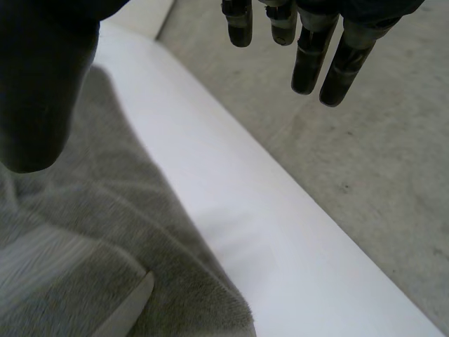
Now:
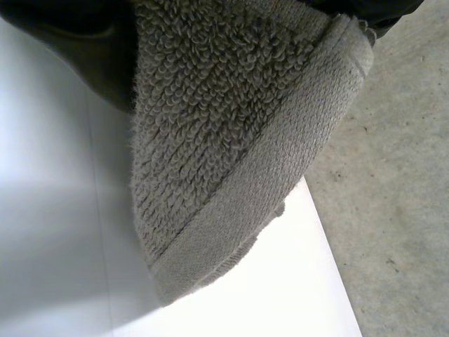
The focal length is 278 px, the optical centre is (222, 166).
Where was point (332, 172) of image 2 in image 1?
[338, 186]
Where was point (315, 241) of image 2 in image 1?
[355, 262]
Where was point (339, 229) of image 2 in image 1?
[372, 238]
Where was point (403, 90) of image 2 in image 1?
[366, 87]
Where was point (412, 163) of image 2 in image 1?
[408, 149]
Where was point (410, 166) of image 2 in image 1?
[409, 153]
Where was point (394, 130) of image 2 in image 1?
[377, 125]
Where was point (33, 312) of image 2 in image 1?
out of view
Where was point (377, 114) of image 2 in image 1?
[354, 116]
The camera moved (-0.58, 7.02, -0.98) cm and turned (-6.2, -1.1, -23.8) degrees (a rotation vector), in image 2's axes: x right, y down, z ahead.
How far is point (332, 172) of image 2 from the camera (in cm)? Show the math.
Match in image 1: (338, 186)
Lens distortion: small
Without the rotation = (338, 186) rotated by (6.2, 1.1, 23.8) degrees = (331, 203)
Disparity in y = 203 - 172 = 31 px
Pixels from centre = 203 - 166 = 37 px
Depth = (focal length · move down - pixels from centre · move ahead) / disparity = (278 · 7.02 - 37 · (-0.98)) / 31 = (1951.56 - (-36.26)) / 31 = 1987.82 / 31 = 64.1 cm
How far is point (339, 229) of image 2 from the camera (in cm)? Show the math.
Match in image 1: (372, 238)
Lens distortion: small
Without the rotation = (372, 238) rotated by (6.2, 1.1, 23.8) degrees = (339, 262)
Disparity in y = 262 - 229 = 33 px
Pixels from centre = 262 - 166 = 96 px
Depth = (focal length · move down - pixels from centre · move ahead) / disparity = (278 · 7.02 - 96 · (-0.98)) / 33 = (1951.56 - (-94.08)) / 33 = 2045.64 / 33 = 62.0 cm
